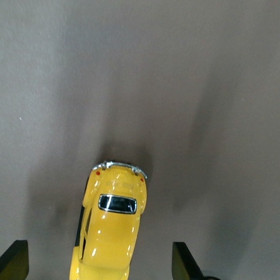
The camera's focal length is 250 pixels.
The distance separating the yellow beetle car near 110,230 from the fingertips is 1.2 centimetres.
